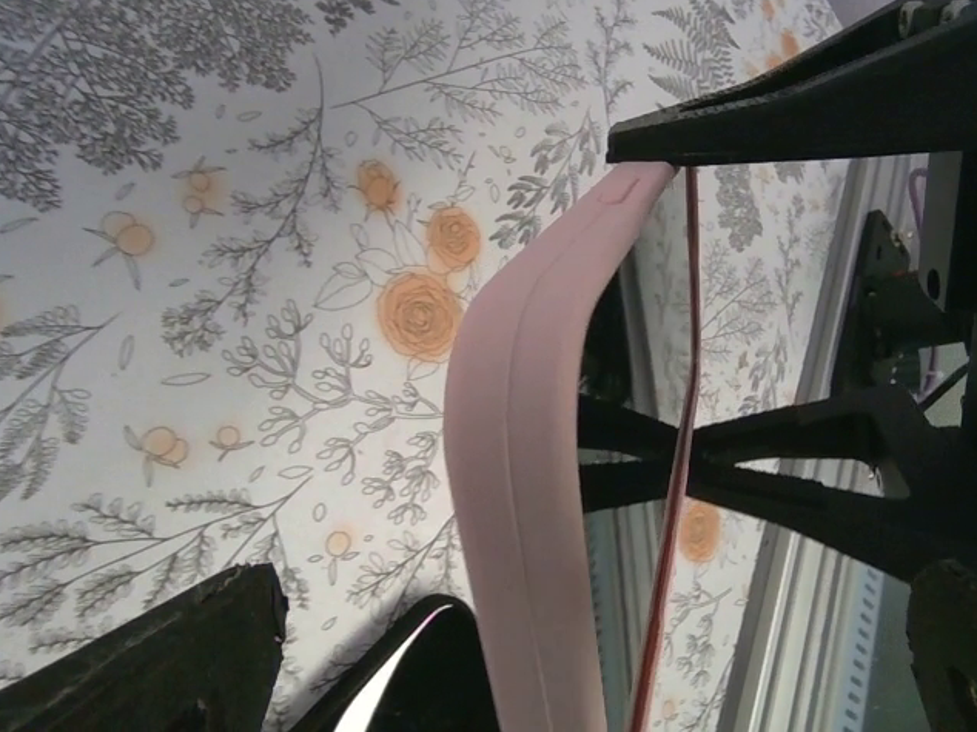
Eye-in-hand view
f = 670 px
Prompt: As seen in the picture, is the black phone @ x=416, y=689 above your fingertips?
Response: no

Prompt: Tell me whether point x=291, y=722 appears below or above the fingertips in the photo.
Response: below

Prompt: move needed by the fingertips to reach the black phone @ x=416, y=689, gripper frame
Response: left by 6.4 cm, down by 14.4 cm and forward by 10.0 cm

